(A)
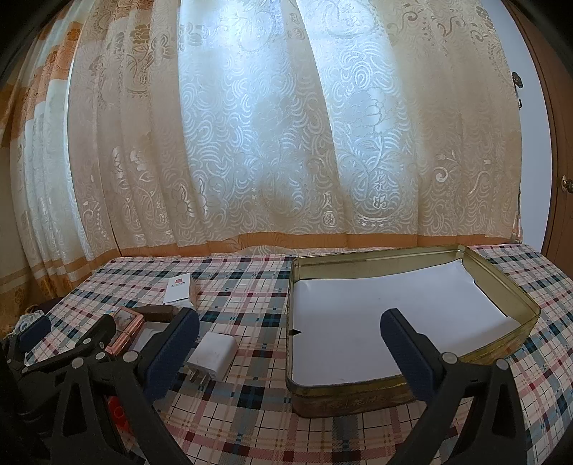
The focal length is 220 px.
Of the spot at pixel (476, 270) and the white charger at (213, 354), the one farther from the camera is the spot at pixel (476, 270).
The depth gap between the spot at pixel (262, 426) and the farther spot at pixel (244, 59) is 17cm.
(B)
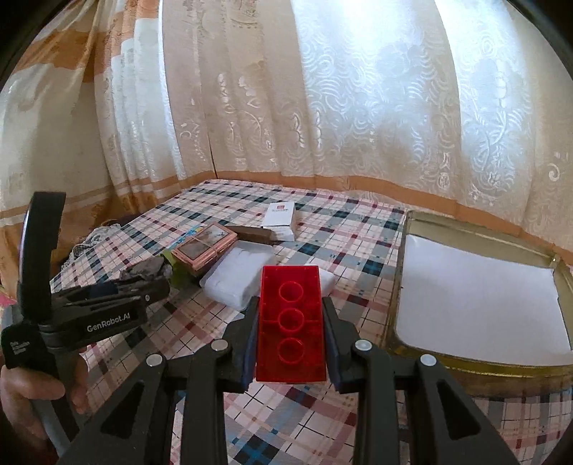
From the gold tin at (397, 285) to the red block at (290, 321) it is 9cm.
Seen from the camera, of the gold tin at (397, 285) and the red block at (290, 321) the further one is the gold tin.
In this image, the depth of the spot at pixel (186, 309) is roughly 21cm.
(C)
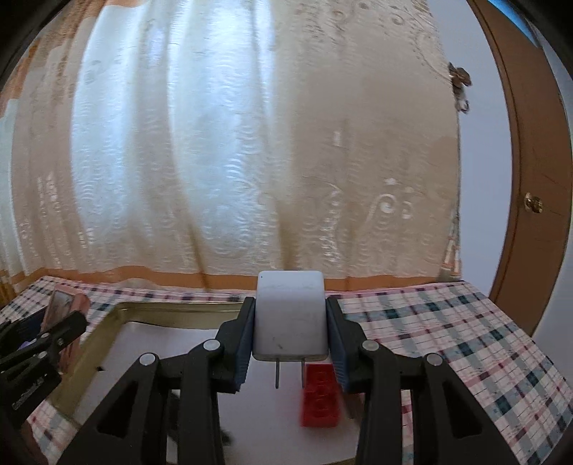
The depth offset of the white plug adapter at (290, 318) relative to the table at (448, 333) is -14cm.
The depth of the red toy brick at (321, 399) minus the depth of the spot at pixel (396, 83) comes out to -8cm.
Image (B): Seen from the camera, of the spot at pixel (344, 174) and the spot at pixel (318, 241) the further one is the spot at pixel (344, 174).
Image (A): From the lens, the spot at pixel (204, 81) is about 30cm away.
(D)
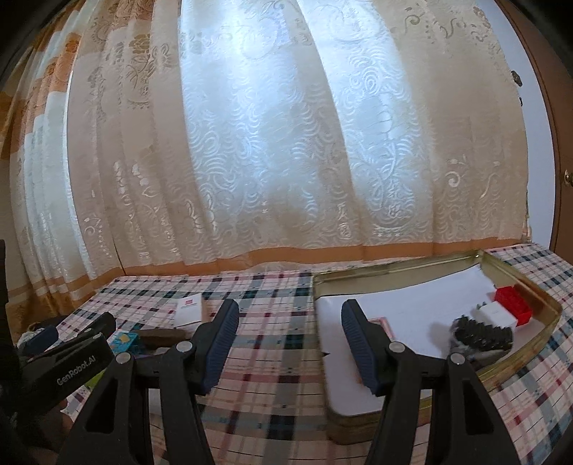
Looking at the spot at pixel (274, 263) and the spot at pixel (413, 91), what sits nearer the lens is the spot at pixel (413, 91).
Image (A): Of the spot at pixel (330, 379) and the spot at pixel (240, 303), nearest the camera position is the spot at pixel (330, 379).
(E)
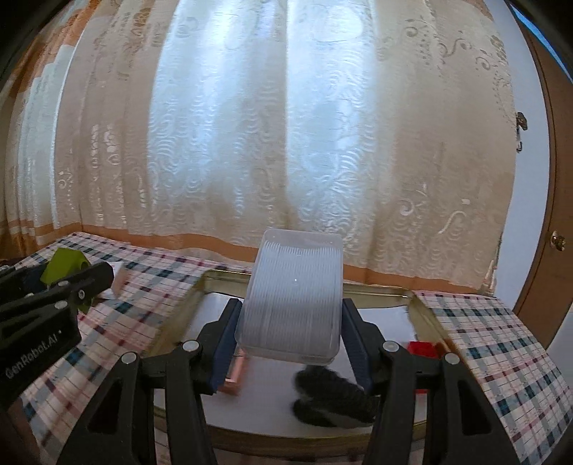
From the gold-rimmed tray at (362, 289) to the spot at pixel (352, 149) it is 21cm.
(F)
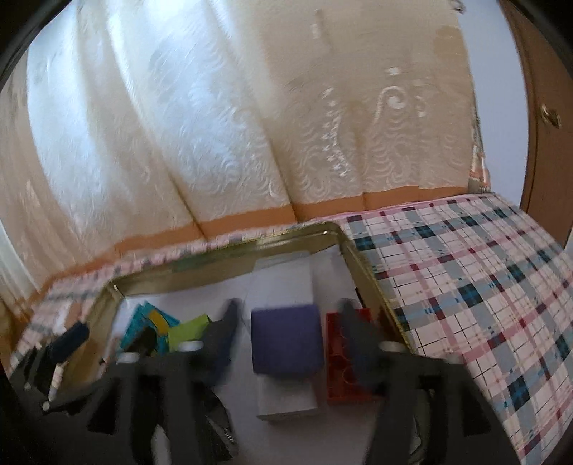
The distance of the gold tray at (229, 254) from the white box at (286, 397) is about 15cm.
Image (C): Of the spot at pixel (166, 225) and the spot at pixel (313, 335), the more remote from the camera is the spot at pixel (166, 225).
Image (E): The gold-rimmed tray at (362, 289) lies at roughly 29cm from the camera.
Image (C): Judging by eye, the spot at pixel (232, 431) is 14cm from the camera.
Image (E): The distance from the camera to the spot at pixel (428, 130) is 27cm.
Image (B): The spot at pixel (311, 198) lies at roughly 42cm from the camera.
